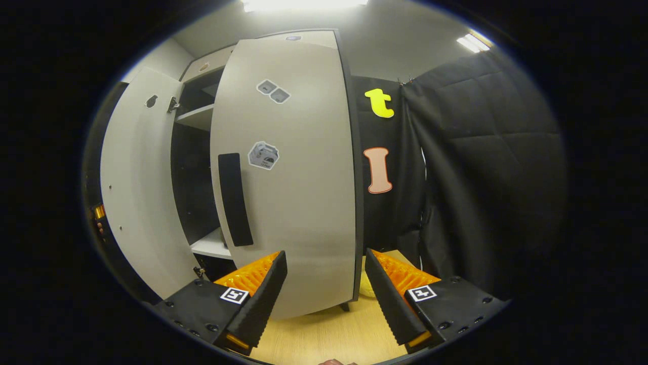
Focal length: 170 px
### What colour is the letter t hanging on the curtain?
Bright yellow

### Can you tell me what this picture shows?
A wide fisheye view shows a two-fingered gripper facing a pale cabinet-like unit with a dark handle, beside a black curtain decorated with two letter cutouts.

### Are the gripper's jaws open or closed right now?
The gripper is open, with a gap between its two fingers.

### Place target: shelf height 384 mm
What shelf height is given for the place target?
The shelf height given is 384 mm.

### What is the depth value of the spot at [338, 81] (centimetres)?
Approx. 26.0 centimeters.

